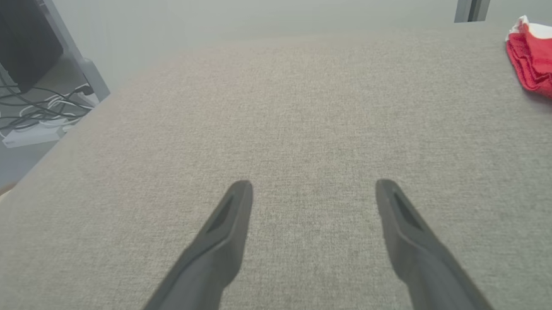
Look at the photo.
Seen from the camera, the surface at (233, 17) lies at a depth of 29 in.
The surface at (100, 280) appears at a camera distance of 7 in.
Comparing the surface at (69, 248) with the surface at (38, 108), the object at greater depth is the surface at (38, 108).
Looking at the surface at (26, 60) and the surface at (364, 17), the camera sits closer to the surface at (364, 17).
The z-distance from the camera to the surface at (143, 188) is 9 in.
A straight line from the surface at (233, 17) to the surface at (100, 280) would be 27 in long.
